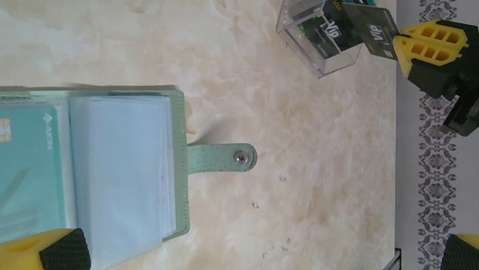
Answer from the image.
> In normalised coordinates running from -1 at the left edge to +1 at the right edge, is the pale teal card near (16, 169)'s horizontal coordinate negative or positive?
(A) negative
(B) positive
A
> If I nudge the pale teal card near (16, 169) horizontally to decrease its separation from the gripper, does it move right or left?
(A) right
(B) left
A
